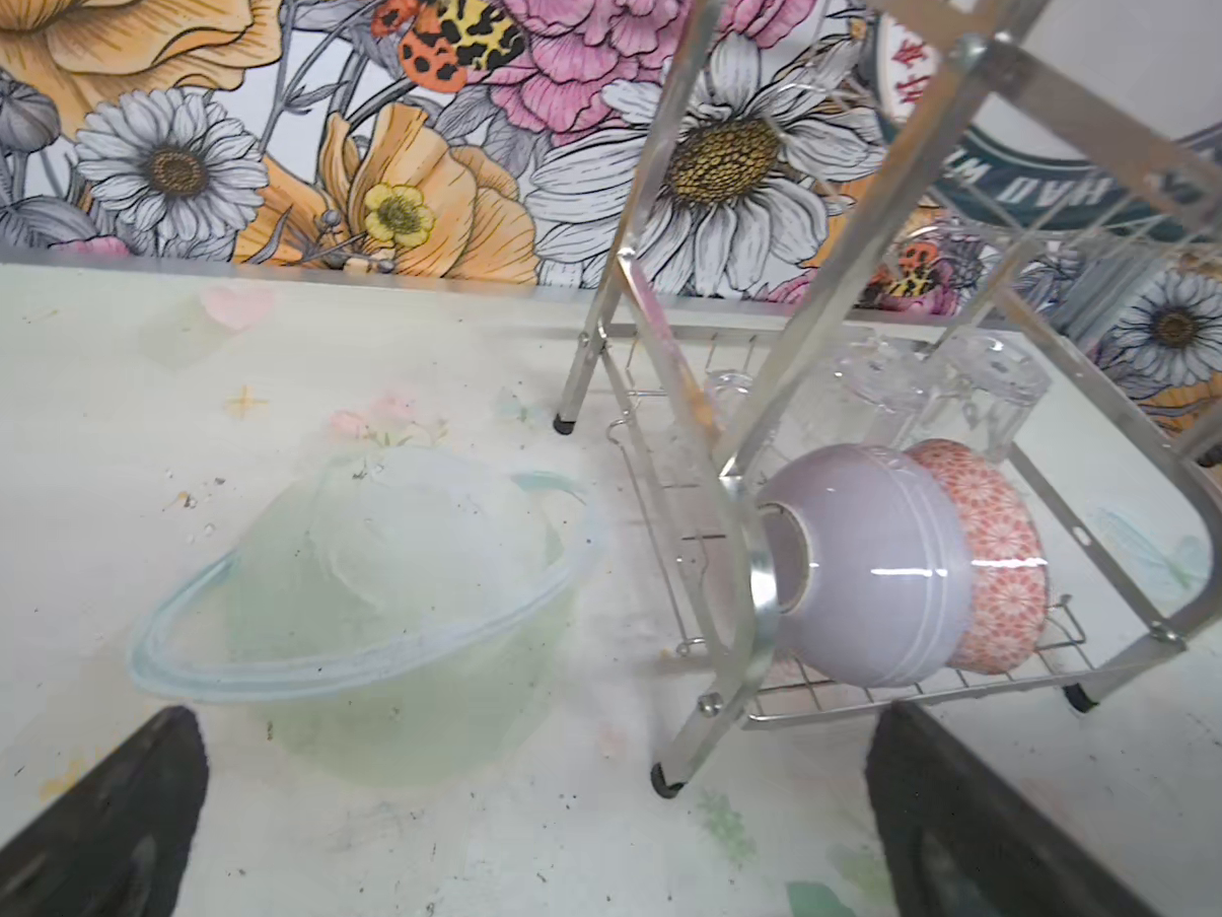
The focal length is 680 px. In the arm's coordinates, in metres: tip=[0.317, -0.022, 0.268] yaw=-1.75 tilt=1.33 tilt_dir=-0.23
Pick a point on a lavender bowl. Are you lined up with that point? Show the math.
Lavender bowl: pixel (868, 574)
Going straight down, the gripper lands: below the image
Offset right in the image ≈ 0.185 m
Offset up in the image ≈ 0.134 m
Image right, in the arm's axes = (cos(yaw), sin(yaw)) = (cos(-1.75), sin(-1.75)) = (-0.178, -0.984)
Image up, in the arm's axes = (-sin(yaw), cos(yaw)) = (0.984, -0.178)
Move = offset right × image right + offset up × image up = 0.185 × (-0.178, -0.984) + 0.134 × (0.984, -0.178) = (0.099, -0.206) m
New position = tip + move = (0.317, -0.022) + (0.099, -0.206) = (0.416, -0.228) m
Distance to move = √(0.099² + (-0.206)²) = 0.229 m
Lined up (within 0.02 m)? 0.229 ≥ 0.02, so no
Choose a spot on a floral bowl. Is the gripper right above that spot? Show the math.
Floral bowl: pixel (993, 551)
Going straight down, the gripper lands: below the image
Offset right in the image ≈ 0.253 m
Offset up in the image ≈ 0.151 m
Image right, in the arm's axes = (cos(yaw), sin(yaw)) = (cos(-1.75), sin(-1.75)) = (-0.178, -0.984)
Image up, in the arm's axes = (-sin(yaw), cos(yaw)) = (0.984, -0.178)
Move = offset right × image right + offset up × image up = 0.253 × (-0.178, -0.984) + 0.151 × (0.984, -0.178) = (0.104, -0.276) m
New position = tip + move = (0.317, -0.022) + (0.104, -0.276) = (0.421, -0.298) m
Distance to move = √(0.104² + (-0.276)²) = 0.295 m
Lined up (within 0.02 m)? 0.295 ≥ 0.02, so no
